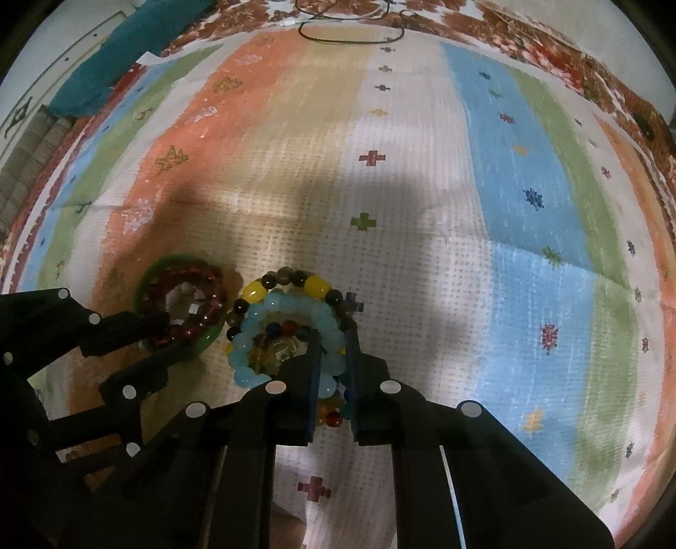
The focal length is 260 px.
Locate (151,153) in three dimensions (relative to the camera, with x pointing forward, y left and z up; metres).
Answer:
(0.203, 0.201, 0.133)

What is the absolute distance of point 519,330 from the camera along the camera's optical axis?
0.438 ft

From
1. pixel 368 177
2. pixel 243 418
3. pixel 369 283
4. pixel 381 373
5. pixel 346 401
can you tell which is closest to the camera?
pixel 243 418

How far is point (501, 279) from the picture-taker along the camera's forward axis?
144 mm

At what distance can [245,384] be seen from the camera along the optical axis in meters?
0.118

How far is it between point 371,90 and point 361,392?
0.266 meters

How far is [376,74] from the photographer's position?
22.7cm

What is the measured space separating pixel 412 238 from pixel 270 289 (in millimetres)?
93

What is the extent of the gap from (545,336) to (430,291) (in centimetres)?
9.4

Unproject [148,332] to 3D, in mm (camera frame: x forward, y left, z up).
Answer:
(118, 109, -32)

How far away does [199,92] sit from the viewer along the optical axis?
237 millimetres

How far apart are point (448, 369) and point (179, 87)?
1.523 feet

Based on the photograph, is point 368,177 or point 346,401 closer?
point 346,401

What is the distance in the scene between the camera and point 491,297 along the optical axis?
141 millimetres

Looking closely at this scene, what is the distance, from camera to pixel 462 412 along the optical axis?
6.4 centimetres

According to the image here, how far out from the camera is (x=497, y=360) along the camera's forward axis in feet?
0.425

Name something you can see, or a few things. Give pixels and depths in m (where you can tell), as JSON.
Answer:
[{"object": "striped mat", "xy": [423, 190], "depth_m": 0.169}, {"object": "pale blue bead bracelet", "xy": [287, 308]}]

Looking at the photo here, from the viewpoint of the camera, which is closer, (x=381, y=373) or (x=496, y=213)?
(x=381, y=373)
